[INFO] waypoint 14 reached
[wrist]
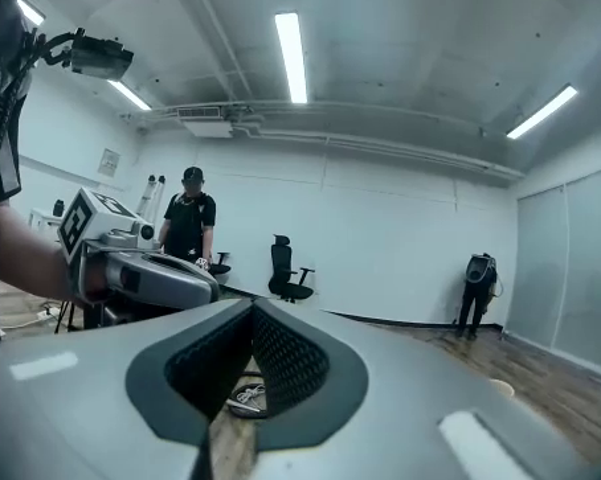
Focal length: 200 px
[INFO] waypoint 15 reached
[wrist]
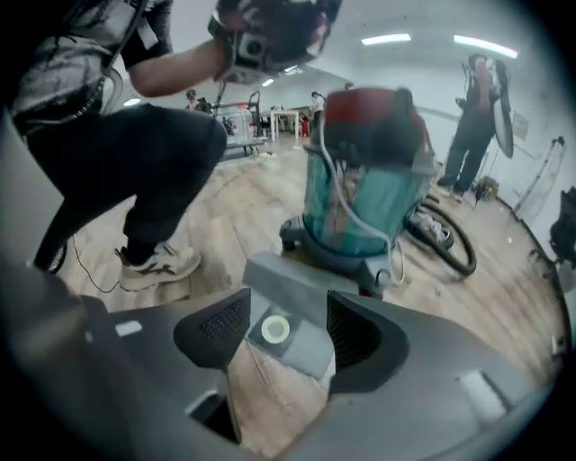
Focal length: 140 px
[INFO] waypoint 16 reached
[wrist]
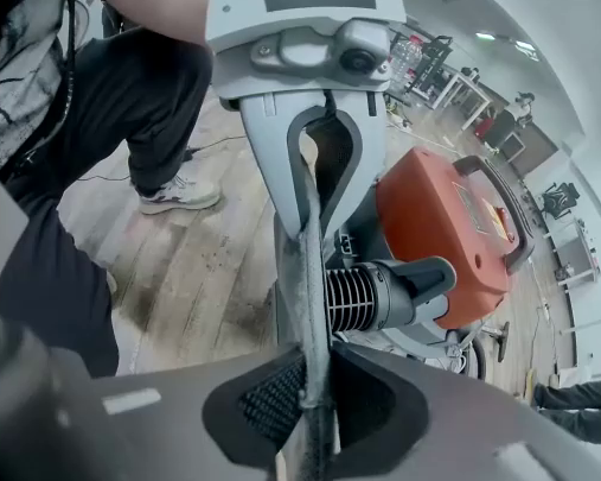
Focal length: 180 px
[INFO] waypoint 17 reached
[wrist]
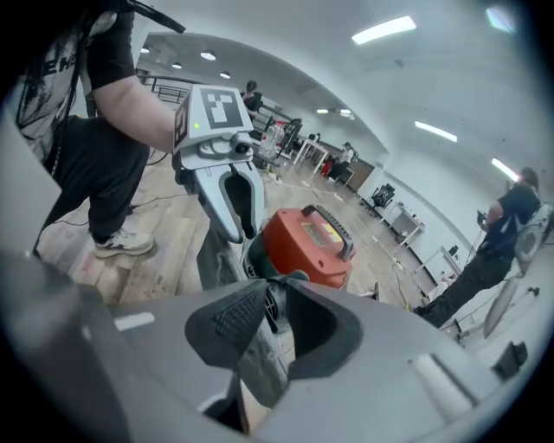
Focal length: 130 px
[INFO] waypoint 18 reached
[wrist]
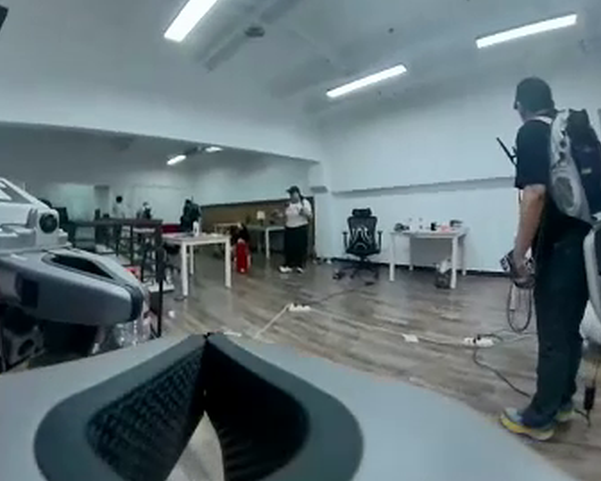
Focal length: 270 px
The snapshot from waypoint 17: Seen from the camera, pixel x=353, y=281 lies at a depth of 2.7 ft.
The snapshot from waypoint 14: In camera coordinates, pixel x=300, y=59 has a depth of 4.7 ft.
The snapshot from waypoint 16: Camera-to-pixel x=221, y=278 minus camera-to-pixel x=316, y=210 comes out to 1.0 ft.
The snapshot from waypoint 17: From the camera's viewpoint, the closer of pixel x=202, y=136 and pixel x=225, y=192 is pixel x=202, y=136.
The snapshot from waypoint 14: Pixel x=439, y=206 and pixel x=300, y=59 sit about 9.4 ft from each other.
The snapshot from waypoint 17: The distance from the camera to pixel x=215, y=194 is 0.5 ft.
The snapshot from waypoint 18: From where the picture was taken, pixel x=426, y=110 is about 12.7 ft away.
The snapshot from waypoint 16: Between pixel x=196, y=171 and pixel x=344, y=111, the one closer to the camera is pixel x=344, y=111.
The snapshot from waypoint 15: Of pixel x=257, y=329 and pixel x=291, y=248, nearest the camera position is pixel x=257, y=329.
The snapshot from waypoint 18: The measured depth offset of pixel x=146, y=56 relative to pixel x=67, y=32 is 2.3 ft.
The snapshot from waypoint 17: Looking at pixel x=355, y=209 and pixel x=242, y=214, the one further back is pixel x=355, y=209.
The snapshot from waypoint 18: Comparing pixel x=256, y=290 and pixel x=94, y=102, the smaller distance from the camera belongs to pixel x=94, y=102.
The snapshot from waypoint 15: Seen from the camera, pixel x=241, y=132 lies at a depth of 4.3 ft.
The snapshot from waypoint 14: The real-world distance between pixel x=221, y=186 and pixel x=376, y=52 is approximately 10.4 ft.
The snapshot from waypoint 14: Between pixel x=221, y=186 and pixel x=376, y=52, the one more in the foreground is pixel x=376, y=52.
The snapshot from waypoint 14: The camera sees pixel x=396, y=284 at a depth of 9.9 ft.
